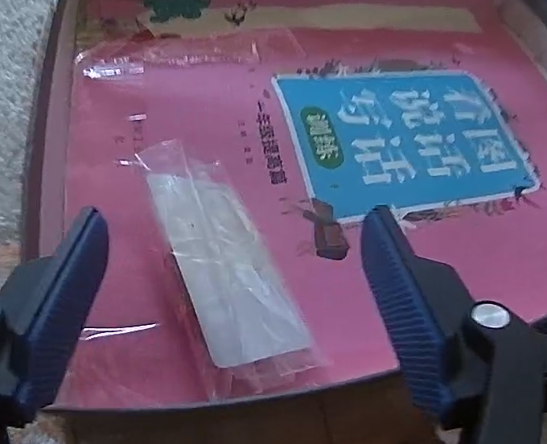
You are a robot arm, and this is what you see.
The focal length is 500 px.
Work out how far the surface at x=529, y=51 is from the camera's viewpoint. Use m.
The surface at x=529, y=51 sits 0.296 m from the camera.
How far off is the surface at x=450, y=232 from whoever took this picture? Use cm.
The distance between the lens and the surface at x=450, y=232 is 19.8 cm.
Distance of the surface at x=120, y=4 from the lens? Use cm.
The range from the camera to the surface at x=120, y=4 is 24.0 cm.
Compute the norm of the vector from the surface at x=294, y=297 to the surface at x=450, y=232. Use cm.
The real-world distance between the surface at x=294, y=297 and the surface at x=450, y=232 is approximately 7.4 cm.
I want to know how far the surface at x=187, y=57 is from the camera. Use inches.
From where the picture was taken, the surface at x=187, y=57 is about 8.9 in away.
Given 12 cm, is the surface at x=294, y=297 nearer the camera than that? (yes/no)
No.
